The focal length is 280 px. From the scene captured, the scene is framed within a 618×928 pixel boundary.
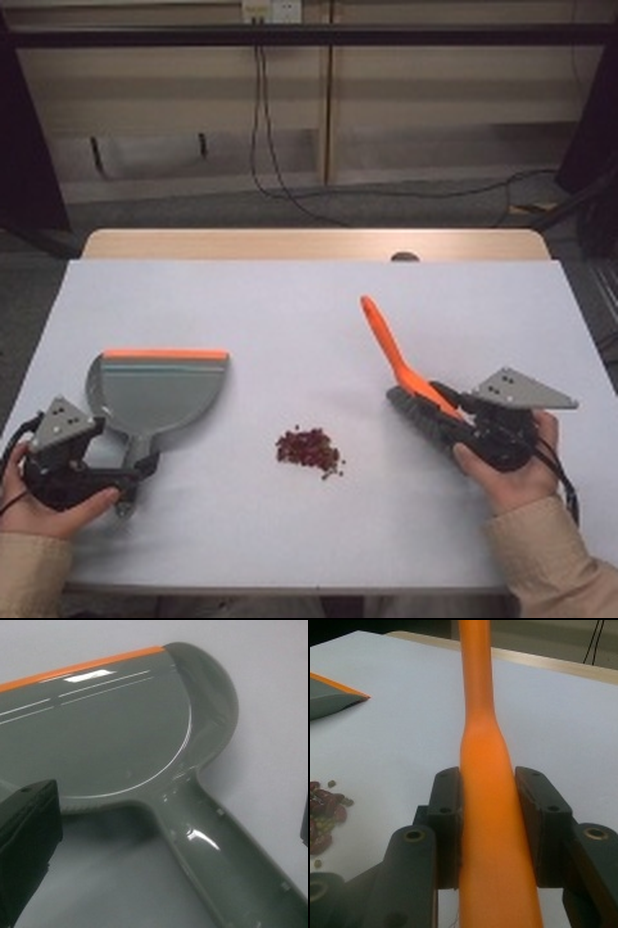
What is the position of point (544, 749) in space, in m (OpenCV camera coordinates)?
(0.072, -0.022, 0.249)

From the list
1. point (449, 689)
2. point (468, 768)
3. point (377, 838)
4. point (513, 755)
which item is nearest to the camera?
point (468, 768)

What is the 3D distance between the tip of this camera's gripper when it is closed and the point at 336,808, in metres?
0.139

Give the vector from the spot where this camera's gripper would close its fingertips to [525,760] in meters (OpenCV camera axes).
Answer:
(0.044, -0.018, 0.127)

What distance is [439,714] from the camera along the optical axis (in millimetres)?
305

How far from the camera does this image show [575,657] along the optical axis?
131.2 cm

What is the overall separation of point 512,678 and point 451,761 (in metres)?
0.184

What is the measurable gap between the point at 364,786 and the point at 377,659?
0.302 metres

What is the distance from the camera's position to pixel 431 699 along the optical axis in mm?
333

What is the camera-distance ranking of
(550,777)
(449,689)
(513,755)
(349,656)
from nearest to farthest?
(550,777), (513,755), (449,689), (349,656)

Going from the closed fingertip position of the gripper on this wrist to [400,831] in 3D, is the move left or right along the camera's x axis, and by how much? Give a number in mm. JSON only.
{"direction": "left", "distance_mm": 25}

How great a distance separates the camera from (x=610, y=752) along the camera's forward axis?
242 mm

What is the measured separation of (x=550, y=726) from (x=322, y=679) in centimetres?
30.9

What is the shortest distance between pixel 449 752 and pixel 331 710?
15.8 centimetres

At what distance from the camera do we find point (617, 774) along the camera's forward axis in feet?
0.725

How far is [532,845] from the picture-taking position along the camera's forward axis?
0.262 feet

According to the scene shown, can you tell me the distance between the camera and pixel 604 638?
122.2cm

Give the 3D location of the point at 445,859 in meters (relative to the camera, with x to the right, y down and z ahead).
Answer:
(-0.005, 0.024, 0.077)

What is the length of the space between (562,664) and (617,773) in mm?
285

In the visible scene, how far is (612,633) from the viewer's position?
1.200m

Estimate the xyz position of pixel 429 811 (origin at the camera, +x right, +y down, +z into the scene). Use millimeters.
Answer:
(-9, 11, 78)

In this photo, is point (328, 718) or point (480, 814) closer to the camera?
point (480, 814)

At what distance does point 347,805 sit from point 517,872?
0.549 feet

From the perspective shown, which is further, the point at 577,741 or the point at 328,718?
the point at 328,718

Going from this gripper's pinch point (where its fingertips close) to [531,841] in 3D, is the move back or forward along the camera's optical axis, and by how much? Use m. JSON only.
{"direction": "back", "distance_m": 0.031}

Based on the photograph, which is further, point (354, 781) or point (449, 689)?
point (449, 689)

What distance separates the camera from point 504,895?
0.070 meters
